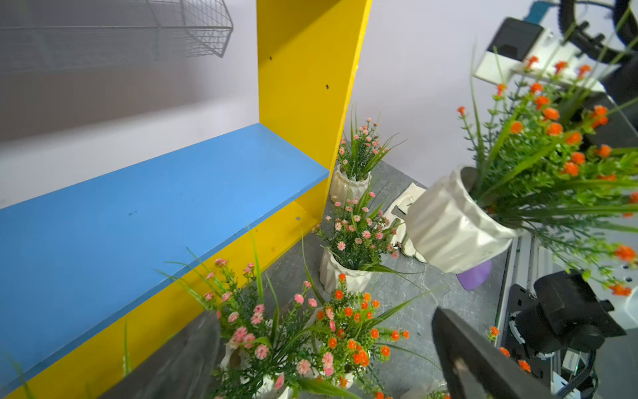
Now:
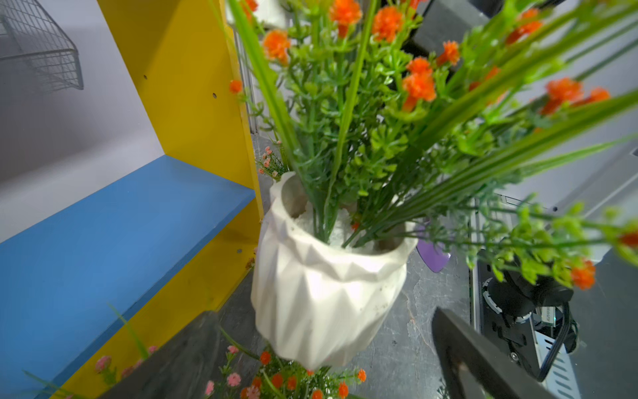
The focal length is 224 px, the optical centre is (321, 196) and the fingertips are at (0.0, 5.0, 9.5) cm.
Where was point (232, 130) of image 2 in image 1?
[331, 118]
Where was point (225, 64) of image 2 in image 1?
[349, 64]
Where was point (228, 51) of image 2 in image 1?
[354, 54]
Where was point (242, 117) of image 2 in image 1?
[344, 109]
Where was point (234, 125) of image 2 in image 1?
[334, 115]
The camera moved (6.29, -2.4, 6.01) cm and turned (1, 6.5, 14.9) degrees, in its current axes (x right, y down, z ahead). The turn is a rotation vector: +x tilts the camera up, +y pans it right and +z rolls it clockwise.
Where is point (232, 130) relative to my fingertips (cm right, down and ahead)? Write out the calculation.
Match in image 1: (331, 118)
Lens distortion: small
Without the rotation = (331, 118) rotated by (-1, -6.5, -14.9) degrees = (286, 125)
Disparity in x = 286 − 232 = 54 px
Pixels from centre = 286 − 321 = -35 px
Depth = (focal length × move right − pixels from centre × move ahead) / disparity = (224 × 6.29 − (-35) × 6.01) / 54 = (1408.96 − (-210.35)) / 54 = 1619.31 / 54 = 30.0 cm
Right of the camera ≈ -11.9 cm
Down from the camera ≈ -8.3 cm
Offset = (right, down, depth) − fingertips = (-11.9, -8.3, 30.0) − (0.0, 5.0, 9.5) = (-11.9, -13.3, 20.5) cm
If I closed now, would that point be between the fingertips? no
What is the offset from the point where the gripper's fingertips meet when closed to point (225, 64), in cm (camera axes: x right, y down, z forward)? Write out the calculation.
Match in image 1: (349, 64)
Lens distortion: small
Without the rotation = (349, 64) rotated by (-1, -6.5, -14.9) degrees = (290, 70)
Disparity in x = 290 − 225 = 65 px
Pixels from centre = 290 − 321 = -31 px
Depth = (focal length × move right − pixels from centre × move ahead) / disparity = (224 × 6.29 − (-31) × 6.01) / 65 = (1408.96 − (-186.31)) / 65 = 1595.27 / 65 = 24.5 cm
Right of the camera ≈ -10.6 cm
Down from the camera ≈ -13.6 cm
Offset = (right, down, depth) − fingertips = (-10.6, -13.6, 24.5) − (0.0, 5.0, 9.5) = (-10.6, -18.6, 15.0) cm
If I closed now, would that point be between the fingertips? no
